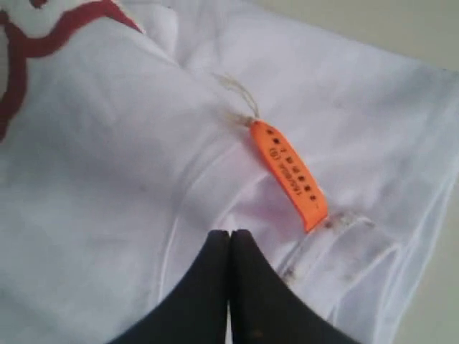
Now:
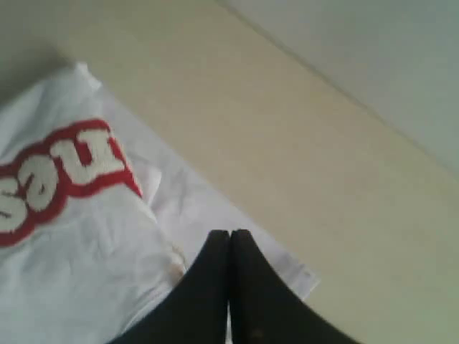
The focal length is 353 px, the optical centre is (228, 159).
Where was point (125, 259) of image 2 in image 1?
hidden
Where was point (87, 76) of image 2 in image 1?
out of view
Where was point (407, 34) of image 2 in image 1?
out of view
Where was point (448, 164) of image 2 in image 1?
out of view
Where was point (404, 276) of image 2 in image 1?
out of view
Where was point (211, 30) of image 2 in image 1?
out of view
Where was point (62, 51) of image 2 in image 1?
out of view
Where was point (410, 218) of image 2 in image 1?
out of view
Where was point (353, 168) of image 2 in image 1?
out of view
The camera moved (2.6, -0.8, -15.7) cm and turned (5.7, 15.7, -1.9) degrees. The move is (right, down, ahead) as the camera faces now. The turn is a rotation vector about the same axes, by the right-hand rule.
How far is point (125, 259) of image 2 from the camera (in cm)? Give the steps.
In image 1: hidden, so can't triangulate
Estimated depth ≈ 30.5 cm
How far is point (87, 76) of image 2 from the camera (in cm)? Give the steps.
In image 1: out of view, so can't triangulate
Estimated depth ≈ 36.5 cm
